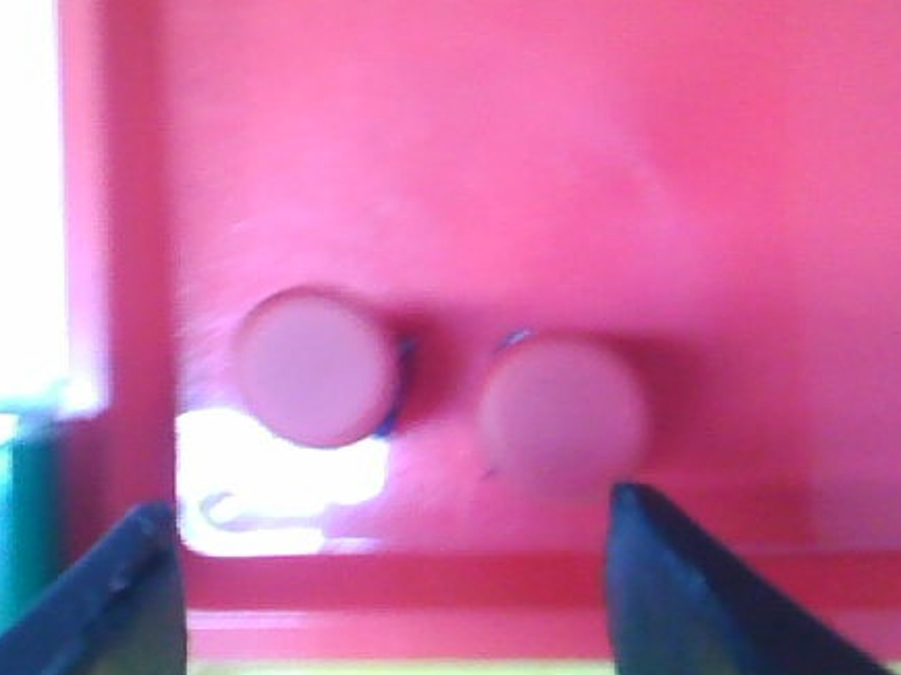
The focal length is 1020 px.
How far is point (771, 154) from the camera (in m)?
0.30
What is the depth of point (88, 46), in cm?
28.3
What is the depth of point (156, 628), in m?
0.10
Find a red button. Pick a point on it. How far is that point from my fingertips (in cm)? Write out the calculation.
Where the fingertips would meet: at (410, 574), depth ≈ 11.7 cm
Red button: at (314, 354), depth ≈ 22.3 cm
Ahead = object depth - fingertip depth = 22.3 - 11.7 = 10.6 cm
Right of the fingertips ≈ -1.8 cm
Down from the fingertips ≈ -1.9 cm
Distance = sqrt(ahead^2 + right^2 + down^2) = sqrt(10.6^2 + (-1.8)^2 + (-1.9)^2) = 10.9 cm
